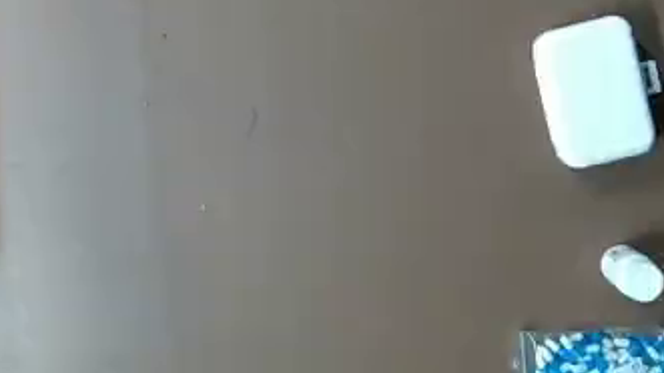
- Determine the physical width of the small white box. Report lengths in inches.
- 3.0 inches
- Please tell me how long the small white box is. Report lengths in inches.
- 4.2 inches
